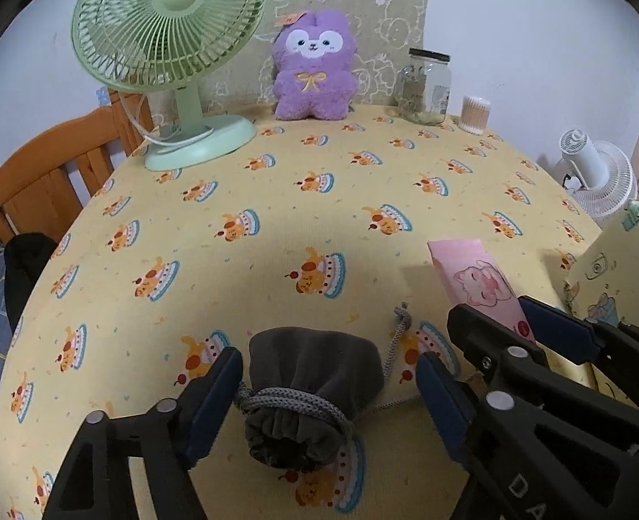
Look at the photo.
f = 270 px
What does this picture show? Black gripper jaws reach over a table holding a dark grey drawstring pouch, a pink pack, a purple plush toy, a glass jar and a green fan.
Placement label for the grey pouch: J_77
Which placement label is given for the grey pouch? The grey pouch's placement label is J_77.
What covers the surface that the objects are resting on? A pale yellow cloth with a repeating cartoon print covers the table.
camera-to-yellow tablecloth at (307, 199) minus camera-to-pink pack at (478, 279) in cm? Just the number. 11.3
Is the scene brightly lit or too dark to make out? The scene is brightly lit and easy to make out.
